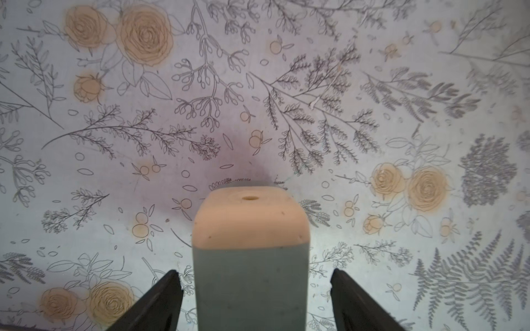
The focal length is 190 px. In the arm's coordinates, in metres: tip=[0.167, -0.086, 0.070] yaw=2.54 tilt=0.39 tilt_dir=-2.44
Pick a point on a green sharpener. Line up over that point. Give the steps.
Green sharpener: pixel (250, 258)
Where the gripper would land: (258, 276)
Gap right in the picture ≈ -0.005 m
Gap up in the picture ≈ 0.018 m
Picture right, in the arm's axes = (cos(yaw), sin(yaw)) = (cos(2.54), sin(2.54)) = (-0.824, 0.566)
Picture up, in the arm's axes = (-sin(yaw), cos(yaw)) = (-0.566, -0.824)
Move = gap right × picture right + gap up × picture up = -0.005 × (-0.824, 0.566) + 0.018 × (-0.566, -0.824) = (-0.006, -0.018) m
New position = tip + move = (0.167, -0.086) + (-0.006, -0.018) = (0.161, -0.104) m
Distance to move = √((-0.006)² + (-0.018)²) = 0.019 m
Already lined up (within 0.02 m)? 0.019 < 0.02, so yes
